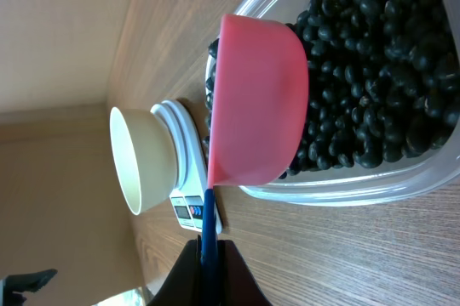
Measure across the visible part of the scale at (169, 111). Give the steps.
True size ≈ 21.4 cm
Opposite edges: (169, 100), (198, 231)
Size in the image = √((198 - 169)² + (231 - 100)²) = 134 px
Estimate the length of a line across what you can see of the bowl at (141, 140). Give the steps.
True size ≈ 14.0 cm
Opposite edges: (137, 109), (153, 206)
Size in the image = √((153 - 137)² + (206 - 109)²) = 98 px
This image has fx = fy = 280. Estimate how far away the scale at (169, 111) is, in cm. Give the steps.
Distance = focal length · true size / size in the image = 280 · 21.4 / 134 = 44.7 cm
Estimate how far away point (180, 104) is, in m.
0.448
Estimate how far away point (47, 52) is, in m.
0.681
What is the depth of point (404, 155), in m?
0.124
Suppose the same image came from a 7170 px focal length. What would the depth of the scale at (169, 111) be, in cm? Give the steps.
Distance = focal length · true size / size in the image = 7170 · 21.4 / 134 = 1145.1 cm
